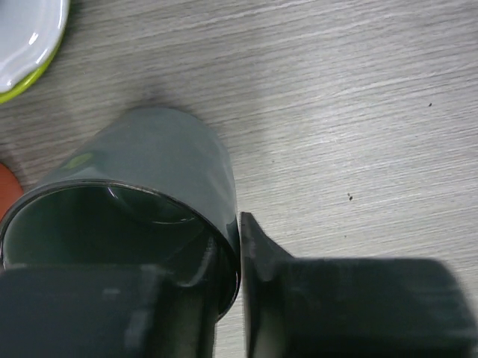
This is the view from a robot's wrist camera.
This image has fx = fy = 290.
### How far in front of the tool tip does the small lime-green plate at (x=20, y=87) sit along the gripper's pointing direction, ignoring sideways offset, in centimeters? No need to be exact. Return JSON.
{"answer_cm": 5}

### Depth to the grey metallic mug at (x=100, y=204), please. (in centimeters) No need to be exact. Return JSON.
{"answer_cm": 16}

### Measure the sideways offset of the small lime-green plate at (x=20, y=87) from the jaws. (in centimeters) No need to be exact. Return JSON. Positive means right.
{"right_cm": -11}

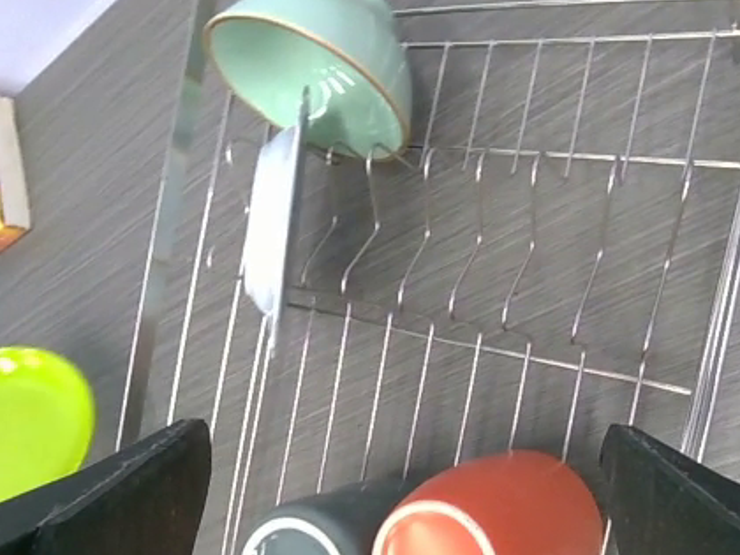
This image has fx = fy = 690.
### How far in front of the tool tip does the dish rack at (x=520, y=284) sit along the gripper's pointing direction, ignoring sideways offset, in centimeters? No need to be exact. Return JSON.
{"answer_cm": 20}

### Depth to the orange mug at (x=485, y=552), please. (in centimeters) No need to be exact. Return JSON.
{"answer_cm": 26}

### Measure the sideways offset of the dish rack at (x=520, y=284) from the jaws. (in centimeters) No need to be exact. Return JSON. Positive means right.
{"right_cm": 6}

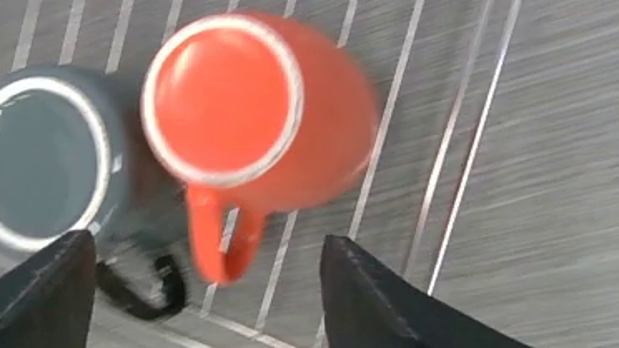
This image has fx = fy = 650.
### How far in front of the tool tip does the orange mug at (x=257, y=109) sit along the gripper's pointing direction, ignoring sideways offset, in centimeters? No need to be exact. Return JSON.
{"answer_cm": 7}

### Depth to the grey metallic mug at (x=57, y=159), please. (in centimeters) No need to be exact. Return JSON.
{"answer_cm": 26}

### Measure the sideways offset of the grey metallic mug at (x=57, y=159) from the jaws. (in centimeters) No need to be exact. Return JSON. Use signs: + is right.
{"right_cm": -6}

